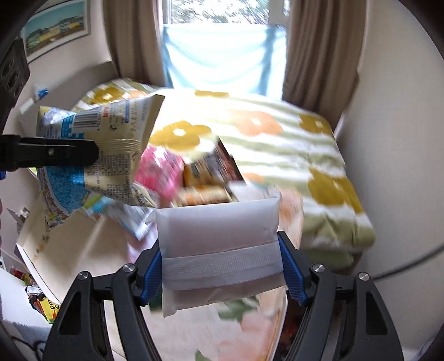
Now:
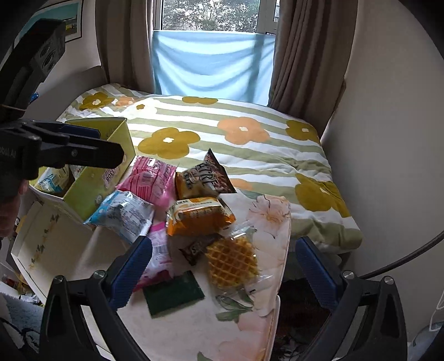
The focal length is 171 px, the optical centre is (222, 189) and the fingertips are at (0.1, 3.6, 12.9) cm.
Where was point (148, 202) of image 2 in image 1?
[153, 192]
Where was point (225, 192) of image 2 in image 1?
[234, 182]
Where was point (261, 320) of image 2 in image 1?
[265, 321]
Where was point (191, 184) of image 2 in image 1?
[198, 174]
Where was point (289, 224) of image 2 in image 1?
[300, 219]
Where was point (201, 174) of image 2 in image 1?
[209, 164]
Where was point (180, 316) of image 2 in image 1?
[180, 312]
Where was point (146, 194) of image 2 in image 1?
[153, 184]
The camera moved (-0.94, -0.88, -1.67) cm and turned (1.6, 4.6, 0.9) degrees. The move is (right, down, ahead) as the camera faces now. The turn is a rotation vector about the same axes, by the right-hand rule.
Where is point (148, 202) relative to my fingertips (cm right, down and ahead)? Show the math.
Same point in image 1: (153, 192)
Lens distortion: too large to triangulate
Depth by eye ≈ 31.0 cm
Right of the camera ≈ -14.4 cm
Down from the camera ≈ 2.5 cm
From the fingertips = (right, down, depth) − fingertips = (-14.4, 2.5, 31.0) − (0.1, 3.6, 12.9) = (-14.5, -1.1, 18.1) cm
Between the fingers? no
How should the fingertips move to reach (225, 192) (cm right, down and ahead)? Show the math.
Same point in image 1: (234, 182)
Lens distortion: small
Corrected for the turn = (234, 182) rotated by (-1.6, -4.6, -0.9) degrees = (220, 187)
Disparity in x = 220 − 225 = -5 px, too small to triangulate
Depth by eye ≈ 32.0 cm
Right of the camera ≈ 0.7 cm
Down from the camera ≈ 0.4 cm
From the fingertips = (right, down, depth) − fingertips = (0.7, 0.4, 32.0) − (0.1, 3.6, 12.9) = (0.6, -3.2, 19.1) cm
Between the fingers? no
